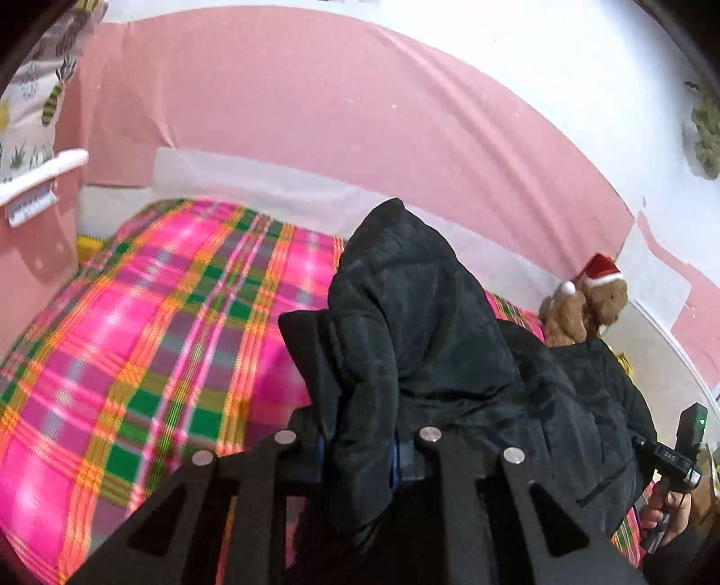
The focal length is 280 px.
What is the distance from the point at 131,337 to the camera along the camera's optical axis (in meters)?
0.264

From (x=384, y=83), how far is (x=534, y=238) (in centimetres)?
66.1

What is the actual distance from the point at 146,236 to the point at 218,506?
21.65 inches

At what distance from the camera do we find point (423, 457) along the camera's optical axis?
0.073m

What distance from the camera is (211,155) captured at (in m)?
0.572

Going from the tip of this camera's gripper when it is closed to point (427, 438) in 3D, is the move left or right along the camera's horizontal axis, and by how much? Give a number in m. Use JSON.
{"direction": "right", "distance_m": 0.022}

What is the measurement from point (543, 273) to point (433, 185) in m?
0.546

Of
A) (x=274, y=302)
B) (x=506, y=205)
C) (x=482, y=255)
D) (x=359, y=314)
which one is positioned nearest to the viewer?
(x=359, y=314)

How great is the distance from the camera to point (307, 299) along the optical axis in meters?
0.483

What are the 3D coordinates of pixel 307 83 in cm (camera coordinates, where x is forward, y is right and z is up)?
(49.6, -11.7, 54.6)

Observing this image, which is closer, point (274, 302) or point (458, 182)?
point (274, 302)

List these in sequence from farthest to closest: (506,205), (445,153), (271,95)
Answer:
(506,205) → (445,153) → (271,95)

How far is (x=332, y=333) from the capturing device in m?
0.119

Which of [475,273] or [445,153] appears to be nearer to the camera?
[445,153]

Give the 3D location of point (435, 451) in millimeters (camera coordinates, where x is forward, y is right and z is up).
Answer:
(70, 23, -41)

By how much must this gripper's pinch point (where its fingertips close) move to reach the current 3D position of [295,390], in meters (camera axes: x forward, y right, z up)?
(0.201, -0.075, -0.068)

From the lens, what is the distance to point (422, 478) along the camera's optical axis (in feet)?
0.216

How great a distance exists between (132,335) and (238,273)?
0.223 m

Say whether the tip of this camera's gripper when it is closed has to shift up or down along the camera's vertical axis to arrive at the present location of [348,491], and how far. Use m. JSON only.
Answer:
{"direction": "down", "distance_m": 0.023}

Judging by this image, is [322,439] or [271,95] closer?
[322,439]

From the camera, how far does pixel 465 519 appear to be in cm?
4.3

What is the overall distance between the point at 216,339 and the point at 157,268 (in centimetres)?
18.6

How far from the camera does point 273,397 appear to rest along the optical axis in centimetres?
30.9

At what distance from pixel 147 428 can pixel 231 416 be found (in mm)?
98

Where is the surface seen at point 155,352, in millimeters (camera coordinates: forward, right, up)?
(272, -245, -54)

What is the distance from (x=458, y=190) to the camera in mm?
674

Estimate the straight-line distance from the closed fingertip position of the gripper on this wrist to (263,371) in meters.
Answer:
0.238
